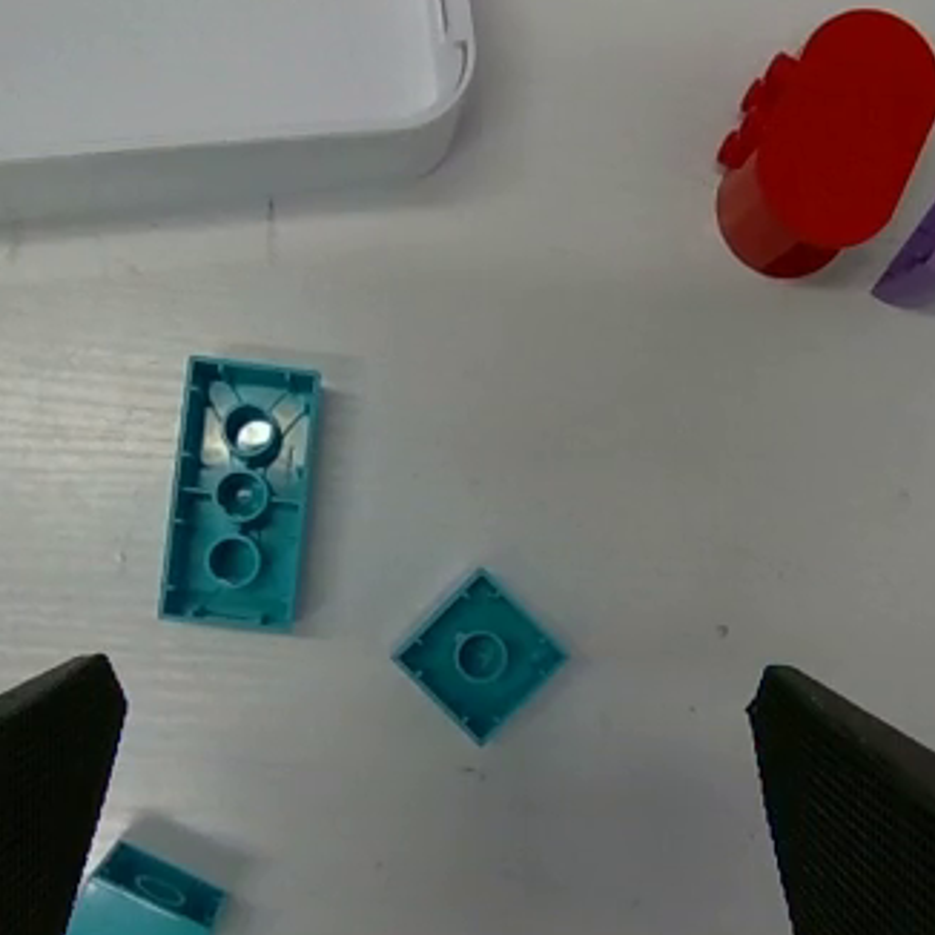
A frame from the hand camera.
Prompt: Is the red rounded brick located at 833,136 more than 6 cm wide, edge to edge? Yes or no?
Response: No

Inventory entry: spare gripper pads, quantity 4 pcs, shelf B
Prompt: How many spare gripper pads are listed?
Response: The inventory lists 4 pcs of spare gripper pads.

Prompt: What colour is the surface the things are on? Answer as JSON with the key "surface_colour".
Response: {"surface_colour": "white"}

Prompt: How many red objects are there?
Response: There is one red object.

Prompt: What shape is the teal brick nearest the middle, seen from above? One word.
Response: Square

